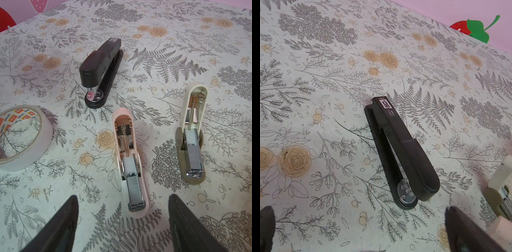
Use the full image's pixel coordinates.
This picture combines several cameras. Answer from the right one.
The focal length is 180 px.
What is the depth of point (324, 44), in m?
0.35
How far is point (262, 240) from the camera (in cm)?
8.1
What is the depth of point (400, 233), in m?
0.23
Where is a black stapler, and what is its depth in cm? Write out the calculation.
Position in the image: (401, 153)
Edge pixels: (383, 96), (420, 200)
Size in pixels = √((420 - 383)² + (200 - 96)²) = 110 px
True size ≈ 14.2 cm
Distance from the camera = focal length × true size / size in pixels = 180 × 14.2 / 110 = 23.2 cm
